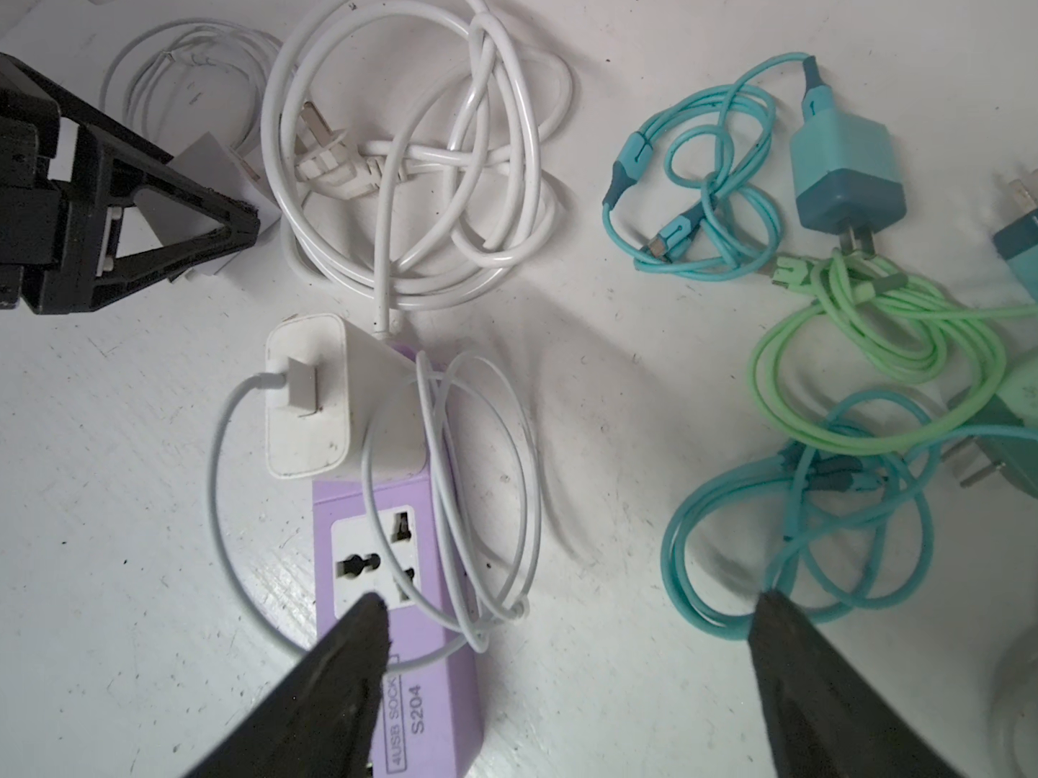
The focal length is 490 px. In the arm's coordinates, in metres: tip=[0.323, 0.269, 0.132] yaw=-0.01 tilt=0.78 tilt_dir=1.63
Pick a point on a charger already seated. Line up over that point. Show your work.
Charger already seated: pixel (311, 400)
Going straight down, the gripper lands at: (589, 554)
Gap right in the image ~ -0.077 m
Gap up in the image ~ 0.047 m
Image right, in the arm's axes = (cos(yaw), sin(yaw)) = (cos(-0.01), sin(-0.01)) = (1.000, -0.010)
Image up, in the arm's axes = (-sin(yaw), cos(yaw)) = (0.010, 1.000)
Move = gap right * image right + gap up * image up = -0.077 * (1.000, -0.010) + 0.047 * (0.010, 1.000) = (-0.077, 0.048) m
Goal = tip + move = (0.323, 0.269) + (-0.077, 0.048) = (0.246, 0.317) m
Distance to move = sqrt((-0.077)**2 + 0.048**2) = 0.091 m
Lined up before the move (within 0.02 m)? 0.091 >= 0.02, so no
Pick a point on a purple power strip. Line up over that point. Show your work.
Purple power strip: pixel (408, 707)
Going straight down, the gripper lands at: (589, 554)
Gap right in the image ~ -0.064 m
Gap up in the image ~ -0.045 m
Image right, in the arm's axes = (cos(yaw), sin(yaw)) = (cos(-0.01), sin(-0.01)) = (1.000, -0.010)
Image up, in the arm's axes = (-sin(yaw), cos(yaw)) = (0.010, 1.000)
Move = gap right * image right + gap up * image up = -0.064 * (1.000, -0.010) + (-0.045) * (0.010, 1.000) = (-0.064, -0.044) m
Goal = tip + move = (0.323, 0.269) + (-0.064, -0.044) = (0.259, 0.225) m
Distance to move = sqrt((-0.064)**2 + (-0.044)**2) = 0.078 m
Lined up before the move (within 0.02 m)? 0.078 >= 0.02, so no
